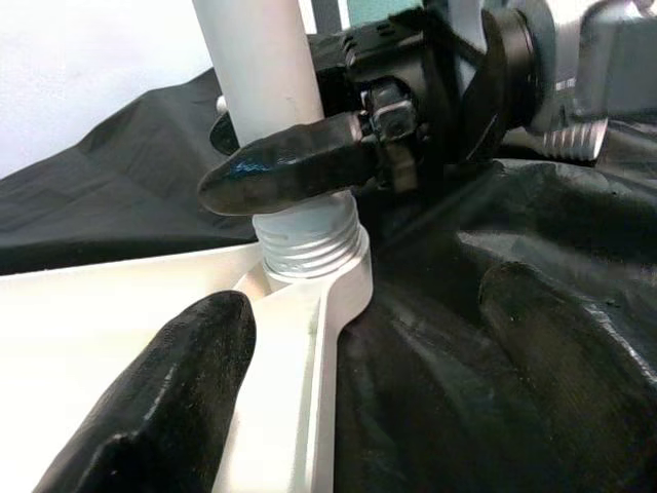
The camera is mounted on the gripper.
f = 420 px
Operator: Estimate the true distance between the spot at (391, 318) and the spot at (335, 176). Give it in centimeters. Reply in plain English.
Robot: Around 8.8 centimetres.
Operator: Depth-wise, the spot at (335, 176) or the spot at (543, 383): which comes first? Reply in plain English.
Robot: The spot at (543, 383).
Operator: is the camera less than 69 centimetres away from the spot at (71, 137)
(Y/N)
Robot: Y.
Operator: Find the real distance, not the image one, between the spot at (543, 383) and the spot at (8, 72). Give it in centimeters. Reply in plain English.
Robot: It's about 58.9 centimetres.
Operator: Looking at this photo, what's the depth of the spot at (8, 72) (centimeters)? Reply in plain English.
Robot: About 45.5 centimetres from the camera.
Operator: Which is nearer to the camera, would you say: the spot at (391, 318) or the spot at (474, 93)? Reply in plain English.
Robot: Should be the spot at (474, 93).
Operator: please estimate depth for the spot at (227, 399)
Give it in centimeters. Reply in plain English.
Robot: Around 8.2 centimetres.
